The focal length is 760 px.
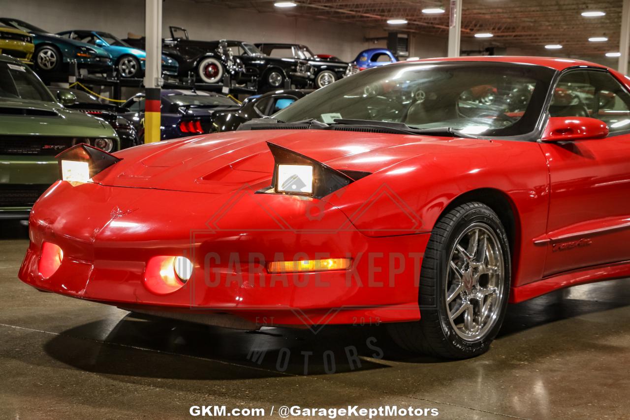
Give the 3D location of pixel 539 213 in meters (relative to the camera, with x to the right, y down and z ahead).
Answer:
(0.95, 0.01, 3.22)

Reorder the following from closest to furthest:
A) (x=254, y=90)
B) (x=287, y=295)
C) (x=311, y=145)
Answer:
(x=287, y=295)
(x=311, y=145)
(x=254, y=90)

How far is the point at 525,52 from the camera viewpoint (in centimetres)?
4541

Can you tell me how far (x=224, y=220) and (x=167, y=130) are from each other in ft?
33.1

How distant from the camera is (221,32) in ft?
91.3

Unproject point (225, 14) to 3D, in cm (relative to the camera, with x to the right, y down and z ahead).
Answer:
(-329, -721, 2800)

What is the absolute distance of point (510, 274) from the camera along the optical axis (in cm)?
317

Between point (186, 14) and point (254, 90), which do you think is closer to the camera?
point (254, 90)

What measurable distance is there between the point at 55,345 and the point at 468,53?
3989cm

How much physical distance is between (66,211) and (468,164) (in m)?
1.55

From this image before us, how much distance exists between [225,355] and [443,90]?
1625 millimetres

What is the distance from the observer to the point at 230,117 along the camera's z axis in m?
5.33

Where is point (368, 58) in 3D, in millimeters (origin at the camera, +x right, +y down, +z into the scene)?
(1766, -5012, 25141)

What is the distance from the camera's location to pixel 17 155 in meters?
5.69

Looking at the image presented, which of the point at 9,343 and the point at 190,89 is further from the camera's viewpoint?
the point at 190,89

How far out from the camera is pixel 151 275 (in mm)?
2590

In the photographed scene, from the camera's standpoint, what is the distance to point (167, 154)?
3182 millimetres

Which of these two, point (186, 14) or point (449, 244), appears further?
point (186, 14)

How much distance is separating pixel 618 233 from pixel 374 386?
1.74 meters

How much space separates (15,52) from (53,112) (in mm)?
9131

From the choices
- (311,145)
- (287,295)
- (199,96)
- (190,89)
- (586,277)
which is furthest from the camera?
(190,89)

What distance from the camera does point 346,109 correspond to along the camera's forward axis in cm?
374

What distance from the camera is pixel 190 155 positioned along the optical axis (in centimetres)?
311
